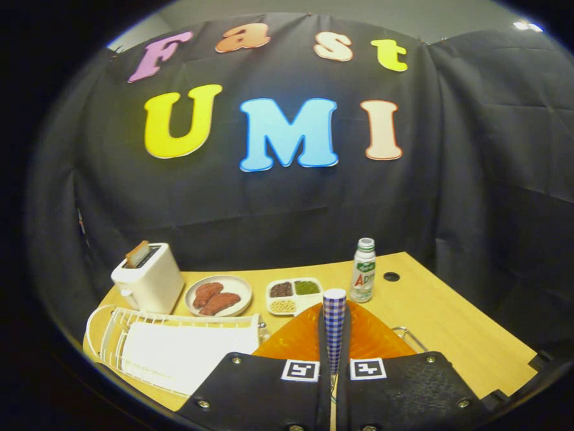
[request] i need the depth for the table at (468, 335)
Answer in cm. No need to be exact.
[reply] 25 cm
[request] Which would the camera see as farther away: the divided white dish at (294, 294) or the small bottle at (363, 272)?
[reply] The divided white dish
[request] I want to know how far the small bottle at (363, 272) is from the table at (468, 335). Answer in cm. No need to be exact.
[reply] 31 cm
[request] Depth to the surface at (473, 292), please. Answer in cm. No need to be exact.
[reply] 59 cm
